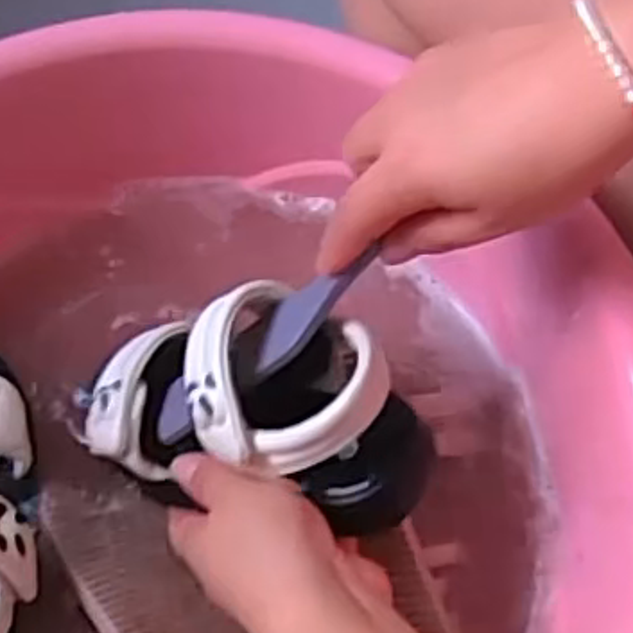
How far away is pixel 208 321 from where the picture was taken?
1.583 ft

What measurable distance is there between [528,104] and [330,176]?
0.802 ft

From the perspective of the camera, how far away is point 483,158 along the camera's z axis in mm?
354

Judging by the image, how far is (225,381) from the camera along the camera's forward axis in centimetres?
45.6

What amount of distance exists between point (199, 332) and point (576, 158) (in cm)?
20.8

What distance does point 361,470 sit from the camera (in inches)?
18.15

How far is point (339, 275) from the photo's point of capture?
44.4 cm

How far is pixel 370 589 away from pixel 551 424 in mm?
158

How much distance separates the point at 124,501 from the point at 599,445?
248 mm

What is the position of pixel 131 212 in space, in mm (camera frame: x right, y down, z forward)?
(-112, -64, 608)

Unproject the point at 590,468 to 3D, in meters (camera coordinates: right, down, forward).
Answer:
(0.126, 0.070, 0.469)

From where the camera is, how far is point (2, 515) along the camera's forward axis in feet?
1.600

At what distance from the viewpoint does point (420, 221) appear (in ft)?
1.296

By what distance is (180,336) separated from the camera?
533mm

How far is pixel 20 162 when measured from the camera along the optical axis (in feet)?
1.858

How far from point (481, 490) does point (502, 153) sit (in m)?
0.250

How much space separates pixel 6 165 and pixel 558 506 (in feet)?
1.147

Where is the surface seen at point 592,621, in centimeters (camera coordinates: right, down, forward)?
(12.2, 13.3, 45.3)
